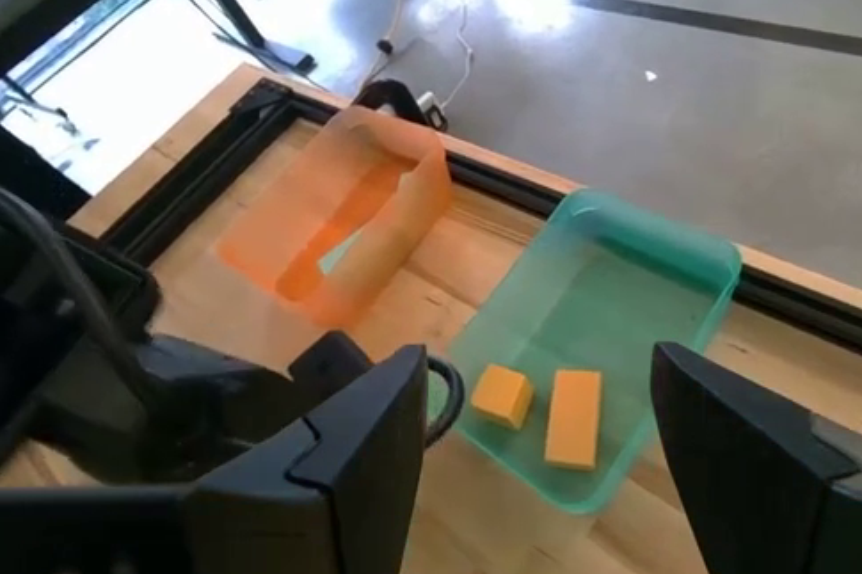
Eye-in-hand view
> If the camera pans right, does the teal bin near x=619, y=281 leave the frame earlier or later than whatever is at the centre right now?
later
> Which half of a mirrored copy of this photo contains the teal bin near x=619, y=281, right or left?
left
